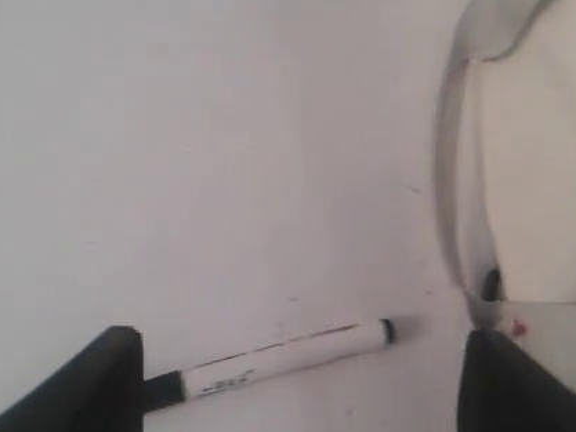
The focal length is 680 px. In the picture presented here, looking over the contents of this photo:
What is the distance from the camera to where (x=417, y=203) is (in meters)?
0.369

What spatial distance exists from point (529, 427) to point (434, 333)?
10.19 inches

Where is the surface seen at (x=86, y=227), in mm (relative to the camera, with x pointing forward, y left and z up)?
(318, 93, -5)

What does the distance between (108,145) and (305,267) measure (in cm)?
11.6

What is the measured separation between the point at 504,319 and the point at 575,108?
11.1cm

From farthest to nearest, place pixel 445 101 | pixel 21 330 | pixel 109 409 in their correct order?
pixel 445 101 > pixel 21 330 > pixel 109 409

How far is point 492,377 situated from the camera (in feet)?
0.336

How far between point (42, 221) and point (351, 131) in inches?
6.60

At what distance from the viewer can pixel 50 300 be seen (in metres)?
0.303

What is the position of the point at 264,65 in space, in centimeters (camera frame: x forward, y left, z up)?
(38.2, 1.3, 8.5)

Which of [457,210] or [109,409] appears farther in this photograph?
[457,210]

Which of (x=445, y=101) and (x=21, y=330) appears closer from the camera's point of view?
(x=21, y=330)

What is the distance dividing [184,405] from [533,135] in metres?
0.224

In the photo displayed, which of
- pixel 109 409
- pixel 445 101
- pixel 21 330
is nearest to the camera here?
pixel 109 409

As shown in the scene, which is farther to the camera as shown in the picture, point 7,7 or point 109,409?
point 7,7

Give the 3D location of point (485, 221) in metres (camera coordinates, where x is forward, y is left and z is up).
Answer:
(0.360, -0.105, -0.003)

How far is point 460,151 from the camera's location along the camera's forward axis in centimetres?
38.4

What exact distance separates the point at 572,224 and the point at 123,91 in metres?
0.237

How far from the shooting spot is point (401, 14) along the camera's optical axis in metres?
0.422

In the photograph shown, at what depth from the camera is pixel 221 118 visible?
36.2 centimetres

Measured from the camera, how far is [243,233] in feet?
1.104

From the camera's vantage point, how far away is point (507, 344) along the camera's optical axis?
0.112 meters

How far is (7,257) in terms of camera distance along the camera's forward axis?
306mm
